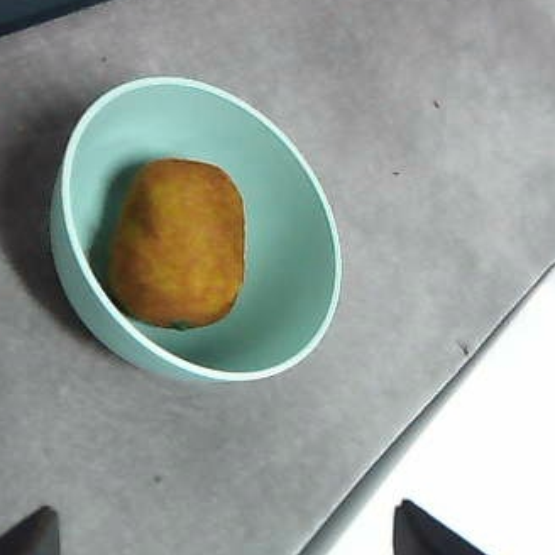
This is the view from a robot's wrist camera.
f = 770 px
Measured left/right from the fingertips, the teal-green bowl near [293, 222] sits 0.027 metres right.
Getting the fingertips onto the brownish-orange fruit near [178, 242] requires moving 0.020 metres left, 0.004 metres up and 0.180 metres forward.
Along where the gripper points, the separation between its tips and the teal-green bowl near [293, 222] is 0.226 metres.
